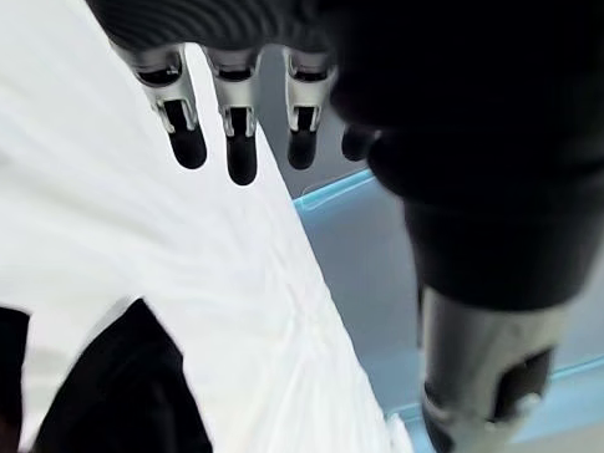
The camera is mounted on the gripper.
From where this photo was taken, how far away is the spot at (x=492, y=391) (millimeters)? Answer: Approximately 91 mm.
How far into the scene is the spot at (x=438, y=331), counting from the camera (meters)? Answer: 0.086 m, roughly.
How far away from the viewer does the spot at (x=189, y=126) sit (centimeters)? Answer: Its depth is about 16.2 cm.
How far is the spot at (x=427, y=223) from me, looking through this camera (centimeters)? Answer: The camera is 6.9 cm from the spot at (x=427, y=223).
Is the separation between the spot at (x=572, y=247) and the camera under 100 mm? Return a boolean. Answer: True
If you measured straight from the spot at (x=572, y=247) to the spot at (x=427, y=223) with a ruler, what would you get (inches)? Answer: Around 0.9 in.
